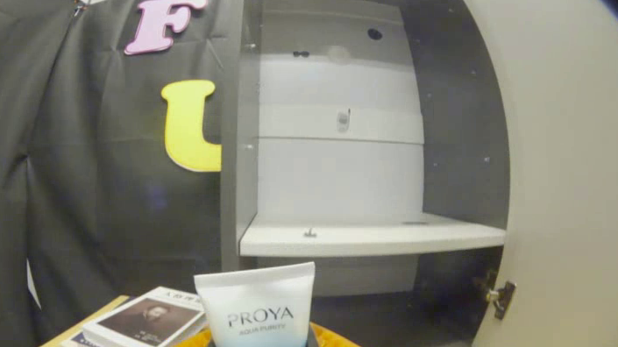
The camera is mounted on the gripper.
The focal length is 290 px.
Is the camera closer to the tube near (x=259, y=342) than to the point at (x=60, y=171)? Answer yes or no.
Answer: Yes
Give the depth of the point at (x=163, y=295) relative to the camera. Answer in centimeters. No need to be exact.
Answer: 53 cm
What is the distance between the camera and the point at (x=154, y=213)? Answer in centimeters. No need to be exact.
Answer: 71 cm
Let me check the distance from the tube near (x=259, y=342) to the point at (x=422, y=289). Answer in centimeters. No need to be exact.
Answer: 53 cm
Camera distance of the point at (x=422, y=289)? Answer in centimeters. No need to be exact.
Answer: 52 cm
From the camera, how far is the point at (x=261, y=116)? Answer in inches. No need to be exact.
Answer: 22 in
